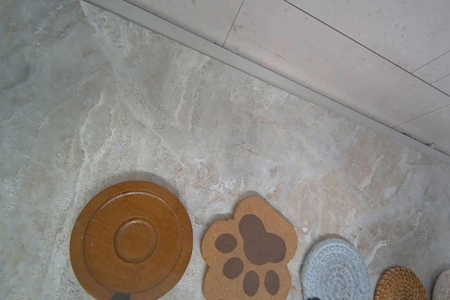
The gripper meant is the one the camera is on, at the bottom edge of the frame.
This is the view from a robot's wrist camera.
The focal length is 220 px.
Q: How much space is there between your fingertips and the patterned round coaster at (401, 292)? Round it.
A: 36 centimetres away.
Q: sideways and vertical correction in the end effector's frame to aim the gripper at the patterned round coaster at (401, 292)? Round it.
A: To center the patterned round coaster at (401, 292) on the tool axis, the gripper moves 26 centimetres right and 20 centimetres down.
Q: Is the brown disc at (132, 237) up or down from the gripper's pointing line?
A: In the end effector's frame, the vertical direction toward the brown disc at (132, 237) is down.
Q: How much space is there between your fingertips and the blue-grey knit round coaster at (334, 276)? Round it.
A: 25 centimetres away.
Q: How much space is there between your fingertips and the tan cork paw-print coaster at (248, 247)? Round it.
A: 16 centimetres away.
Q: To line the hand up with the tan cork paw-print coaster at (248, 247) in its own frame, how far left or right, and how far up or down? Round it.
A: Move the gripper 3 centimetres right and 10 centimetres down.
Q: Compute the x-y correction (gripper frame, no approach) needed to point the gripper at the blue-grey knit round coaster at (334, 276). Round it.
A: Shift 15 centimetres right and 15 centimetres down.
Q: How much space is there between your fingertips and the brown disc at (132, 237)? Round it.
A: 15 centimetres away.
